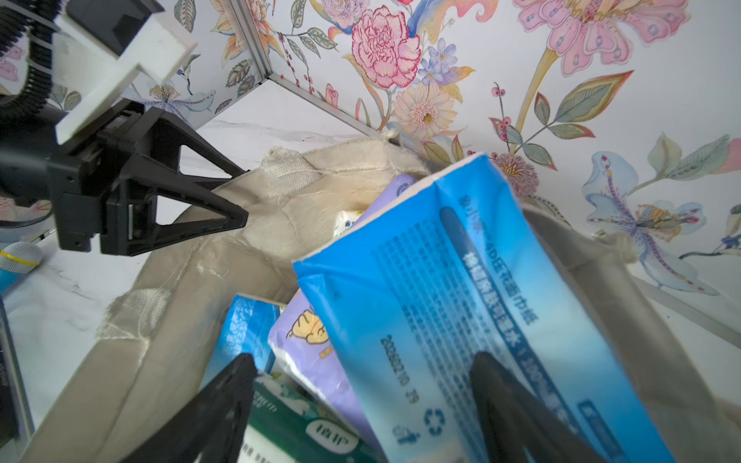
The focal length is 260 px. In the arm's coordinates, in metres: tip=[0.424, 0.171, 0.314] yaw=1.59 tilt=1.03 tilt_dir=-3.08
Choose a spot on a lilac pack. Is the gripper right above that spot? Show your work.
Lilac pack: at (299, 343)
Going straight down, the gripper lands at: (363, 369)
Gap right in the picture ~ -0.043 m
Gap up in the picture ~ 0.017 m
Picture right, in the arm's axes = (cos(yaw), sin(yaw)) = (cos(1.59), sin(1.59)) = (-0.019, 1.000)
Picture up, in the arm's axes = (-sin(yaw), cos(yaw)) = (-1.000, -0.019)
Move = gap right * picture right + gap up * picture up = -0.043 * (-0.019, 1.000) + 0.017 * (-1.000, -0.019) = (-0.016, -0.043) m
Goal = tip + move = (0.424, 0.171) + (-0.016, -0.043) = (0.408, 0.128) m
Distance to move = sqrt((-0.016)**2 + (-0.043)**2) = 0.046 m
Lined up (within 0.02 m)? 0.046 >= 0.02, so no
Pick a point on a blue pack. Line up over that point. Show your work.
Blue pack: at (438, 283)
Going straight down, the gripper lands at: (363, 369)
Gap right in the picture ~ 0.028 m
Gap up in the picture ~ 0.024 m
Picture right, in the arm's axes = (cos(yaw), sin(yaw)) = (cos(1.59), sin(1.59)) = (-0.019, 1.000)
Picture up, in the arm's axes = (-sin(yaw), cos(yaw)) = (-1.000, -0.019)
Move = gap right * picture right + gap up * picture up = 0.028 * (-0.019, 1.000) + 0.024 * (-1.000, -0.019) = (-0.025, 0.028) m
Goal = tip + move = (0.424, 0.171) + (-0.025, 0.028) = (0.399, 0.199) m
Distance to move = sqrt((-0.025)**2 + 0.028**2) = 0.038 m
Lined up already (within 0.02 m)? 0.038 >= 0.02, so no
